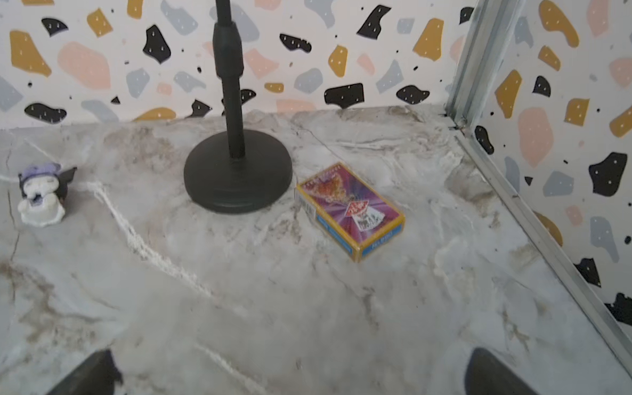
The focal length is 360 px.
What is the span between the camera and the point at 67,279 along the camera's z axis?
0.937 ft

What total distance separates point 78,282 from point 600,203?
1.549 ft

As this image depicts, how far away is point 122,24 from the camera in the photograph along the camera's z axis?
38.5 cm

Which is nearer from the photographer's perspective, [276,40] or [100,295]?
[100,295]

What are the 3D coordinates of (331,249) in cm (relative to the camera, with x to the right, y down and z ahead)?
(1.2, 4.1, 32.5)

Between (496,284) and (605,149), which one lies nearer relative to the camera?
(496,284)

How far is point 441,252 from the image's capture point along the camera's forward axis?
0.331 metres

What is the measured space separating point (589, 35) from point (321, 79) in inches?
11.18

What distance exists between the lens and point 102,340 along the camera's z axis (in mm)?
257

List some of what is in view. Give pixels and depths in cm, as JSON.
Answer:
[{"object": "card box", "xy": [350, 210], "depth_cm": 33.1}, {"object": "small figurine", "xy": [42, 197], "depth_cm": 30.5}, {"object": "black microphone stand", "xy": [236, 177], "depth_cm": 35.4}]

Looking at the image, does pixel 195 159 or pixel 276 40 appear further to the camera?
pixel 276 40

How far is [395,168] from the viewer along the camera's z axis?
1.320 feet

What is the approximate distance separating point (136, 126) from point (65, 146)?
8.0cm

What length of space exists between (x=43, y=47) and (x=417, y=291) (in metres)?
0.473

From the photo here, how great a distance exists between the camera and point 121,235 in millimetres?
318

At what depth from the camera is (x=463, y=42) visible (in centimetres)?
47.4

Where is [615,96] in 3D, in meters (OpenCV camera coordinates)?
(0.268, -0.087, 0.334)

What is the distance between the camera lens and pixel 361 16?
1.399 feet
